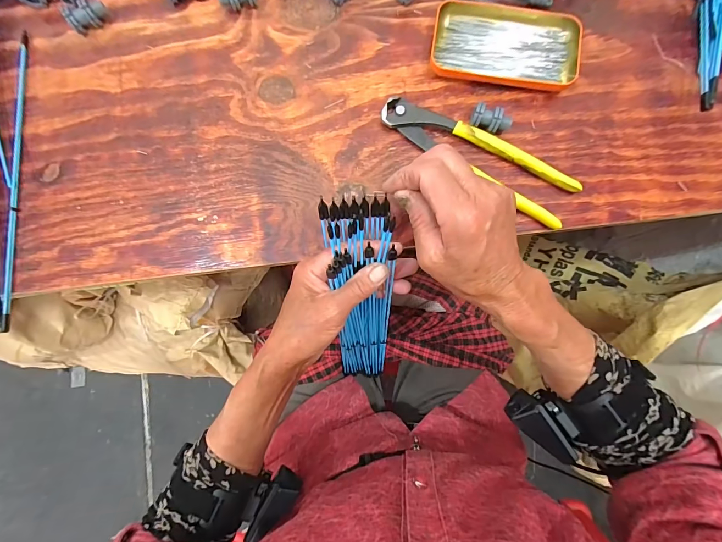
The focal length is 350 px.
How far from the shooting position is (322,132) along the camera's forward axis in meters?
0.36

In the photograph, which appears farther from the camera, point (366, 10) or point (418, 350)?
point (418, 350)

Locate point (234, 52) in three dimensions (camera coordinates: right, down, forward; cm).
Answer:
(-13.4, -23.3, 37.0)

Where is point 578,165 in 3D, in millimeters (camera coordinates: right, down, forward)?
(220, -106, 351)

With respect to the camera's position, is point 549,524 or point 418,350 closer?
point 549,524

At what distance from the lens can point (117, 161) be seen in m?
0.36

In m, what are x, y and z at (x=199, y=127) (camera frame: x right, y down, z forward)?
(-0.168, -0.148, 0.360)

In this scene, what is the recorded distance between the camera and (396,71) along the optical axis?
366mm

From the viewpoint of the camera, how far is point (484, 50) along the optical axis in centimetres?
36.1

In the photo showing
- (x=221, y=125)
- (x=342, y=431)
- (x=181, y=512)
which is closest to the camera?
(x=181, y=512)

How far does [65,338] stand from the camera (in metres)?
0.66

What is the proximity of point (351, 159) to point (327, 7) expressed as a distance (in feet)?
0.57

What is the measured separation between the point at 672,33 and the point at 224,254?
52.8 cm

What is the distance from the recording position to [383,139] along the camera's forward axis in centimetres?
35.5

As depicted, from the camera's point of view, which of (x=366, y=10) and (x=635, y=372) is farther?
(x=366, y=10)

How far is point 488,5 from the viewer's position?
360 mm

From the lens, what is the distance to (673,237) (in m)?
0.83

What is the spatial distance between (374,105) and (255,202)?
15.8cm

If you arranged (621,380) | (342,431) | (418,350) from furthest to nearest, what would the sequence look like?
(418,350) > (342,431) > (621,380)

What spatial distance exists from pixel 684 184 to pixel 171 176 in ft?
1.71

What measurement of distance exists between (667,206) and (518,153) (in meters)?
0.16

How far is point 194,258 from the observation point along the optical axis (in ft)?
1.13

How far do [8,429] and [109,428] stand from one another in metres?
0.40
